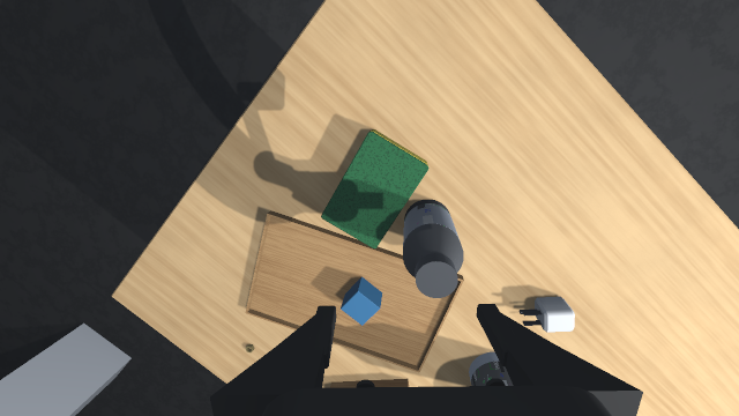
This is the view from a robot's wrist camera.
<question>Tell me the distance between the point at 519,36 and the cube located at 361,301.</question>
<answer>29.3 centimeters</answer>
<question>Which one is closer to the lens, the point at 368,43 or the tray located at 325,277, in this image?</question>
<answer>the point at 368,43</answer>
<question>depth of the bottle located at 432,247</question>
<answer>24.7 centimeters</answer>
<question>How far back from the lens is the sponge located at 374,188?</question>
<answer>31.3 centimeters</answer>
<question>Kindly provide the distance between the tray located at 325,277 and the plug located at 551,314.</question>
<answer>24.4 centimeters</answer>
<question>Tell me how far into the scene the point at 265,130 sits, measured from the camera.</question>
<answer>33.7 centimeters</answer>
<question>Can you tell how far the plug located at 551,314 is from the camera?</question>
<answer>33.1 centimeters</answer>
